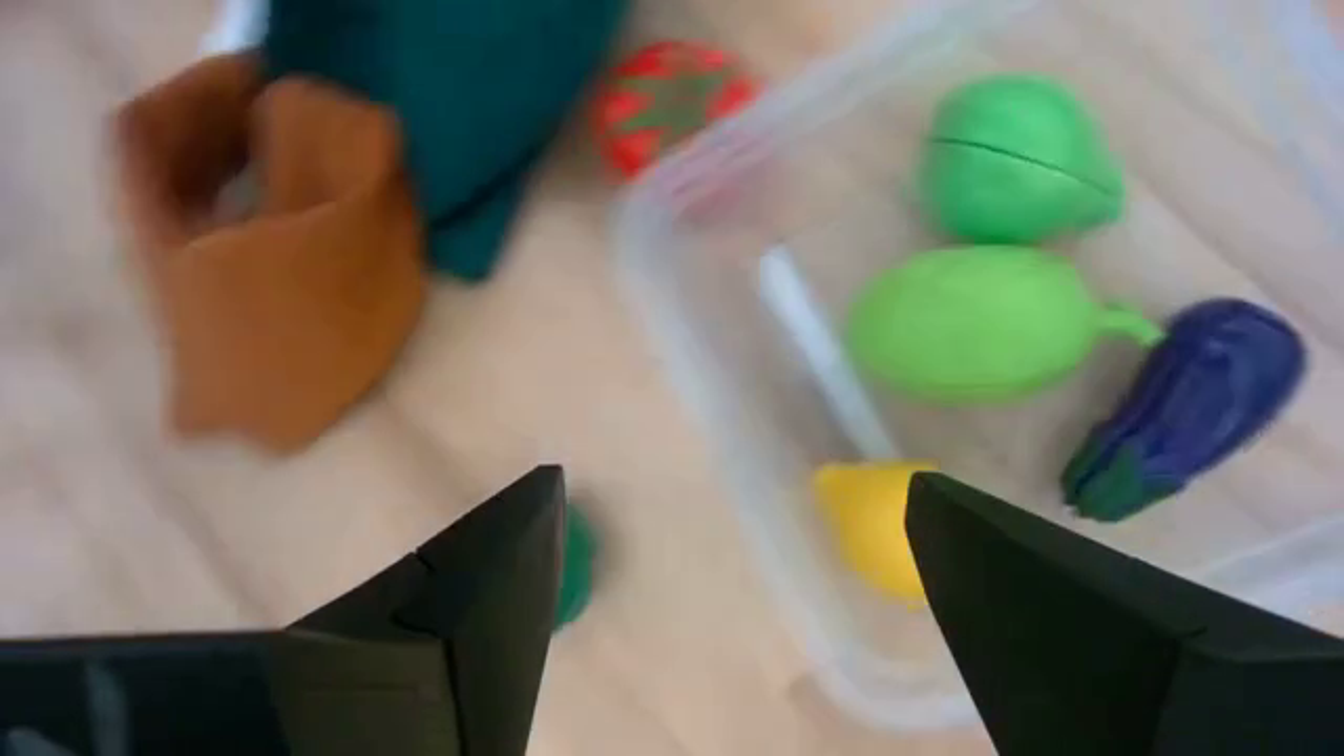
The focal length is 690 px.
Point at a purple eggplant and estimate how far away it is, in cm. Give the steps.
Pixel: (1177, 400)
Edge pixels: (1115, 520), (1265, 310)
Span in the image = sqrt((1265 - 1115)^2 + (520 - 310)^2) = 258 px
Actual span ≈ 7.0 cm
Depth = focal length * actual span / span in the image = 690 * 7.0 / 258 = 18.7 cm
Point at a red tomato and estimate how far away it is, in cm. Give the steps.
Pixel: (670, 103)
Edge pixels: (592, 142), (725, 53)
Span in the image = sqrt((725 - 592)^2 + (142 - 53)^2) = 160 px
Actual span ≈ 5.2 cm
Depth = focal length * actual span / span in the image = 690 * 5.2 / 160 = 22.4 cm
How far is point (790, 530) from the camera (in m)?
0.258
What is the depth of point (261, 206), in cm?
26.0
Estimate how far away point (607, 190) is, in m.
0.276
